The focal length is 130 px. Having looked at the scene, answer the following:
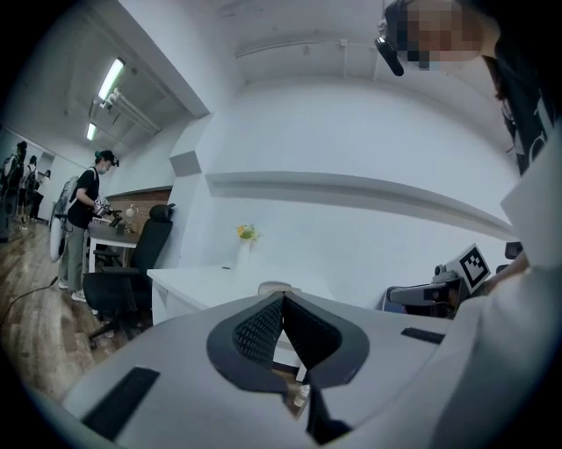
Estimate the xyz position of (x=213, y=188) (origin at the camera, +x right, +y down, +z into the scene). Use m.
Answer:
(-0.649, -0.354, 1.175)

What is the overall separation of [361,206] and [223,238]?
3.626 ft

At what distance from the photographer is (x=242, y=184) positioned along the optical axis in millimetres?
1119

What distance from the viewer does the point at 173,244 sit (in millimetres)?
942

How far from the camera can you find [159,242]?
0.79 metres

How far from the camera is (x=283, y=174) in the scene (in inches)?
36.41

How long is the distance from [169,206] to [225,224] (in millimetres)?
504

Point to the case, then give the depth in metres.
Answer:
(276, 287), 0.483 metres

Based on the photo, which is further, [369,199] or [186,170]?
[186,170]

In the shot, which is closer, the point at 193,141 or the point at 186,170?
the point at 193,141

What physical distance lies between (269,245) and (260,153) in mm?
725

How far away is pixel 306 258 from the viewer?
2.893 feet

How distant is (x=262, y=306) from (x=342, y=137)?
114.6 centimetres

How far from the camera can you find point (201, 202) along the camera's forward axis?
42.01 inches

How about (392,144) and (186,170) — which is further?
(186,170)

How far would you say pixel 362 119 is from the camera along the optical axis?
84.0 centimetres

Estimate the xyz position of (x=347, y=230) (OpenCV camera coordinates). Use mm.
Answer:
(455, 38, 856)

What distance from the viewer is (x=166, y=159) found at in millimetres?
1433
